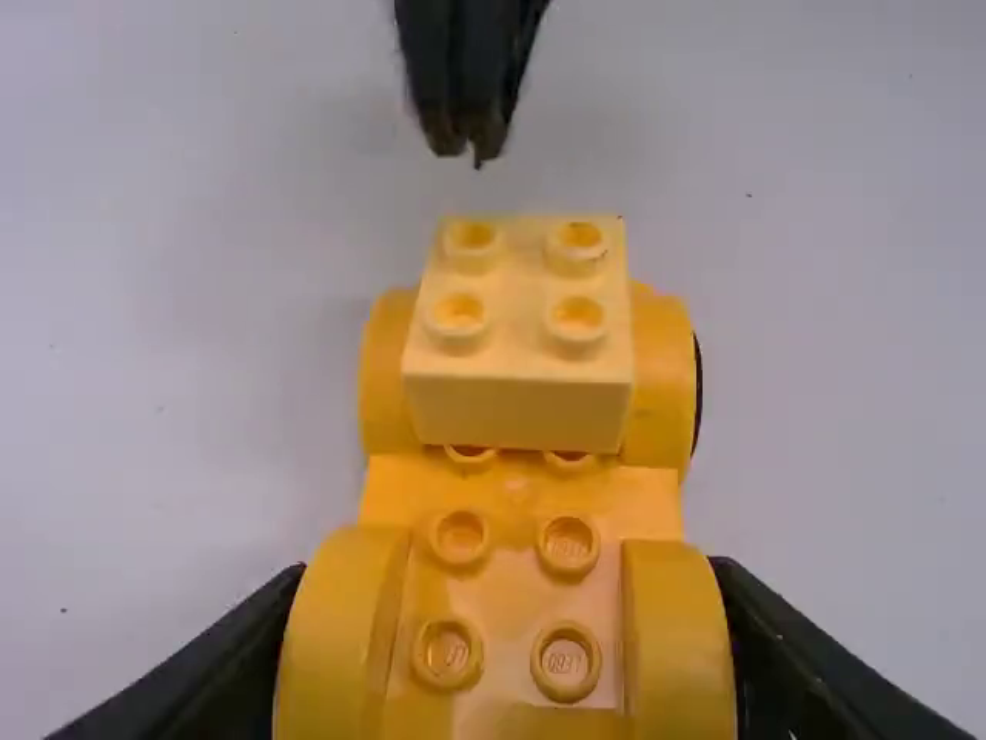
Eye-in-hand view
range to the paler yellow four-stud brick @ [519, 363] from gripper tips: 3.8 cm.
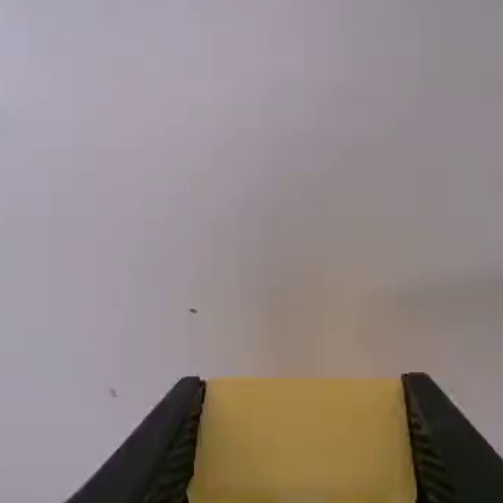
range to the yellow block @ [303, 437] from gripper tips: 1.4 cm.
